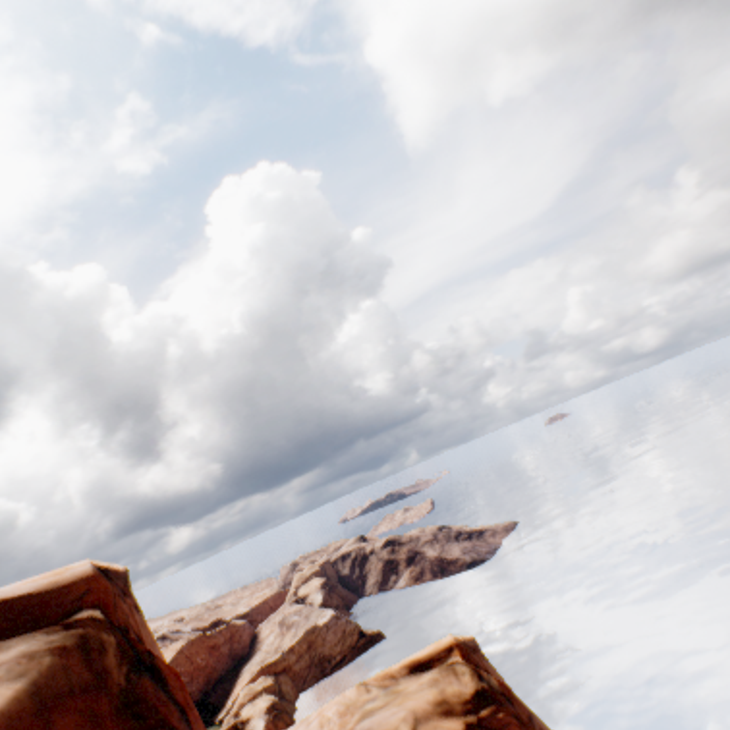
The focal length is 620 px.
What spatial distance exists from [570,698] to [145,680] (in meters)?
60.4

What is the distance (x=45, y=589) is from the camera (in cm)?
865

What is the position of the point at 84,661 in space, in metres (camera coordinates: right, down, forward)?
(-3.57, 3.78, 7.42)

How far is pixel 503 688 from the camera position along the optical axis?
23450 mm

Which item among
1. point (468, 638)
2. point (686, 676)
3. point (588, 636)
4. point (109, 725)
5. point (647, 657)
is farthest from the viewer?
point (588, 636)

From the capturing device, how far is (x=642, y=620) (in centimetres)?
6719

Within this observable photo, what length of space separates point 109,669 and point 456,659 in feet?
65.3

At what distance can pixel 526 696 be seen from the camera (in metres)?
60.9

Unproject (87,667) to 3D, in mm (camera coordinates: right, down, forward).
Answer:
(-3493, 3822, 7369)

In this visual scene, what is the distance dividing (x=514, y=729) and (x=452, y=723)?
201 cm

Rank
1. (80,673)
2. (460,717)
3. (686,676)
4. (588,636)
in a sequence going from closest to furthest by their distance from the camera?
(80,673) → (460,717) → (686,676) → (588,636)

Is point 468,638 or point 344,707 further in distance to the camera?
point 468,638

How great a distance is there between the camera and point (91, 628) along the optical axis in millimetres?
7995

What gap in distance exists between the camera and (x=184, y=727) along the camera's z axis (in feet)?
24.1

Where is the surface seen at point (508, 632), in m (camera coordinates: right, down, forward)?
(17.68, 34.25, 78.60)

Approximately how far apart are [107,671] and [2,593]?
2284 millimetres

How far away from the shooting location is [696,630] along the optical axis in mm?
60698

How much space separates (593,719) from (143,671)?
5617 cm

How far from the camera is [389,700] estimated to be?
74.5ft

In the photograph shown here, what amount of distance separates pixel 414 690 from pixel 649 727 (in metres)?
36.3

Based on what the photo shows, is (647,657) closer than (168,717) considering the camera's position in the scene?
No

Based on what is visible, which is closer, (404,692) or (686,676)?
(404,692)

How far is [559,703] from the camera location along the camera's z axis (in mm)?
57088
